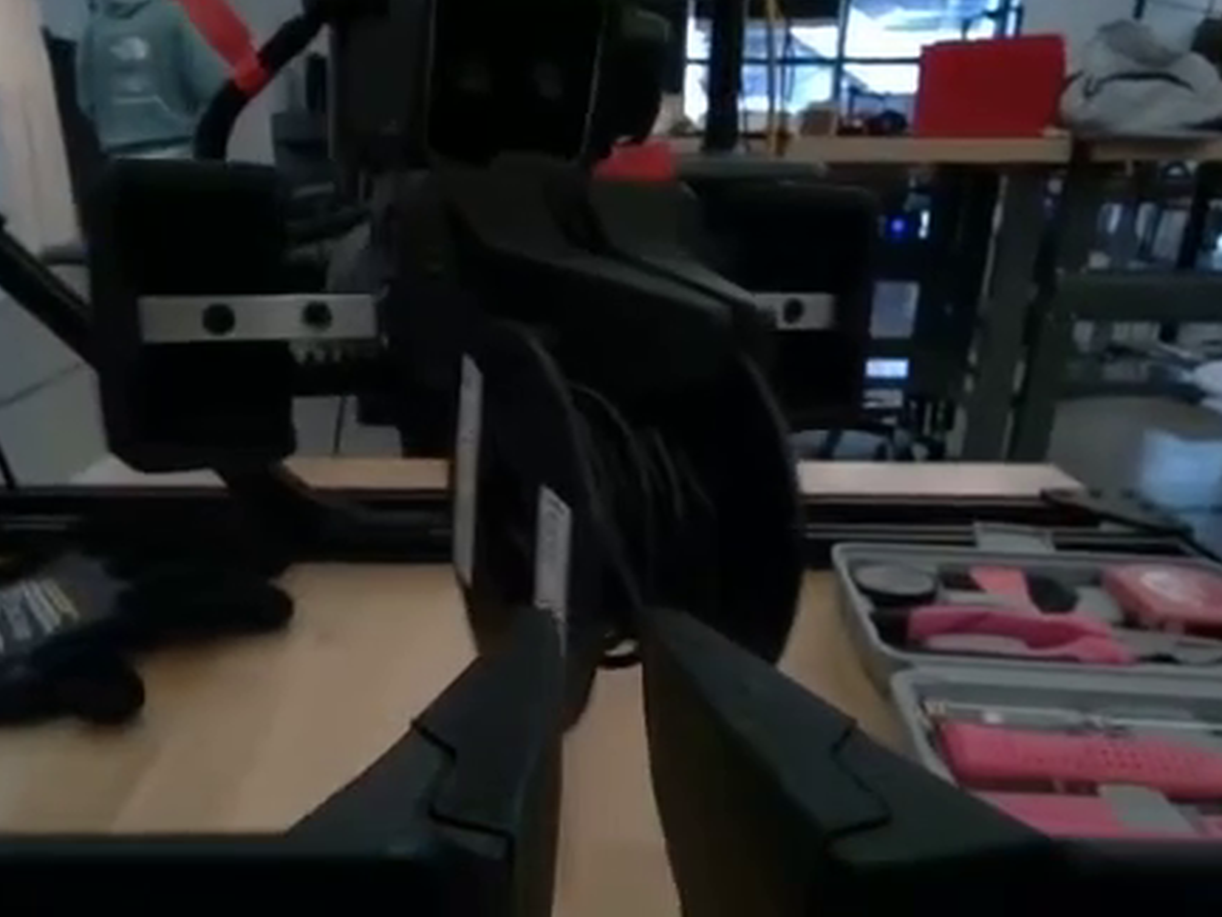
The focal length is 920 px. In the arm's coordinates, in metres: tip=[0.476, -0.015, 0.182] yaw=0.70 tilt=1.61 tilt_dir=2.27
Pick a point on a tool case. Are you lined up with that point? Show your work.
Tool case: pixel (1107, 615)
Where the gripper would land if lowered vertically: below the picture
Offset right in the picture ≈ 0.280 m
Offset up in the picture ≈ 0.306 m
Picture right, in the arm's axes = (cos(yaw), sin(yaw)) = (cos(0.70), sin(0.70)) = (0.765, 0.644)
Picture up, in the arm's axes = (-sin(yaw), cos(yaw)) = (-0.644, 0.765)
Move = offset right × picture right + offset up × picture up = 0.280 × (0.765, 0.644) + 0.306 × (-0.644, 0.765) = (0.017, 0.414) m
New position = tip + move = (0.476, -0.015) + (0.017, 0.414) = (0.493, 0.399) m
Length of the move = √(0.017² + 0.414²) = 0.414 m
Lined up (within 0.02 m)? 0.414 ≥ 0.02, so no
